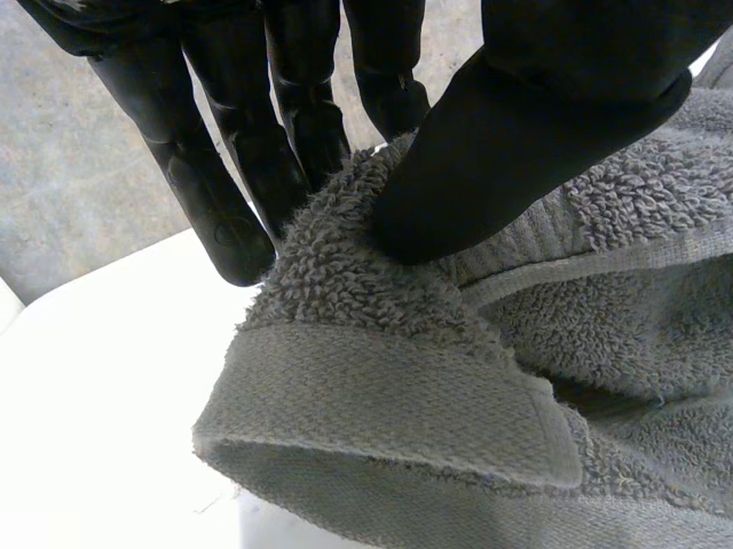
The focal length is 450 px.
I'd like the distance from the camera to the spot at (x=128, y=302). Give it in mm.
Answer: 504 millimeters
Tell me the distance between the spot at (x=448, y=65) and the spot at (x=128, y=302). Give it in mm.
Answer: 624 millimeters
depth from camera for the spot at (x=448, y=65)
Give it in mm.
Answer: 767 millimeters
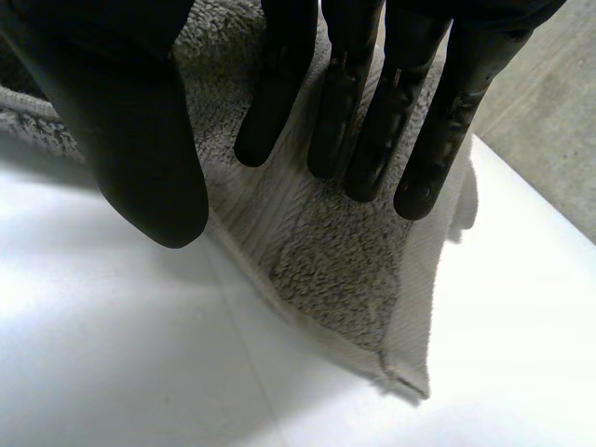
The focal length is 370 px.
I'd like the distance from the camera to the spot at (x=488, y=97). Give it in mm.
Answer: 568 millimeters
Tell me the distance between the spot at (x=535, y=106) and the spot at (x=547, y=207). Give it in mm.
Answer: 151 millimeters
depth from camera for the spot at (x=547, y=207)
Give it in mm.
Answer: 482 millimeters
